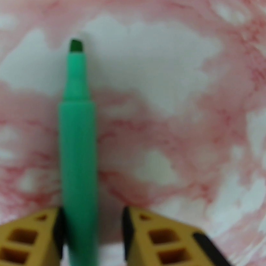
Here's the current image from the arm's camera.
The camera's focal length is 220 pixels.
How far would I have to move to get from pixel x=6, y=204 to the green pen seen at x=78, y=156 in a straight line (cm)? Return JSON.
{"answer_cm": 4.8}
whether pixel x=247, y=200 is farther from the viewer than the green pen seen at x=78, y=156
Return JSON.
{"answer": true}
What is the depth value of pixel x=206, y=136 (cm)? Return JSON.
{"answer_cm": 10.7}
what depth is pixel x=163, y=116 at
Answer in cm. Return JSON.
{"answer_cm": 10.0}
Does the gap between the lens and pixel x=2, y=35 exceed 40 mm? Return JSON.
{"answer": true}
